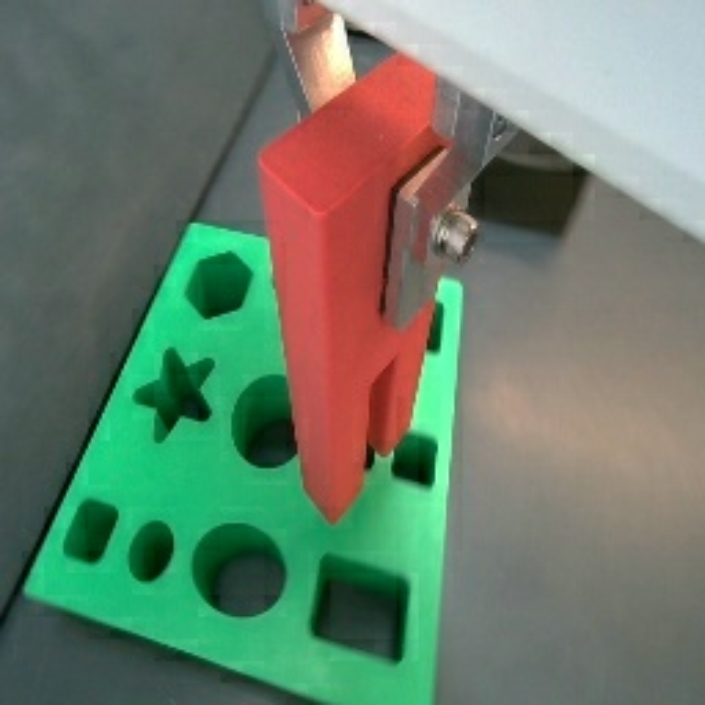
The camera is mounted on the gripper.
Input: How much distance separates the camera from point (26, 659)? Use metres. Just the number.
Output: 0.273
Input: Less than 0.2 m between the lens and point (444, 422)?
Output: no
Input: Estimate how far point (563, 287) lies from point (61, 411) in the physical scene. Use metres. Just the number.
Output: 0.437
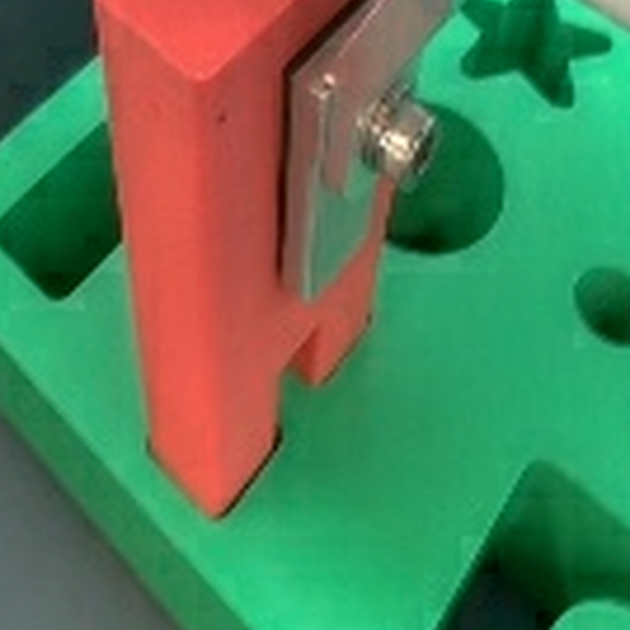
Input: How much distance separates the camera from point (199, 463)? Use metres. Just the number.
Output: 0.172
Input: Less than 0.2 m between the lens and point (533, 16)?
Output: no
Input: Estimate how far point (44, 181) lies from point (533, 16) in the physical scene. Use metres. Just the number.
Output: 0.203
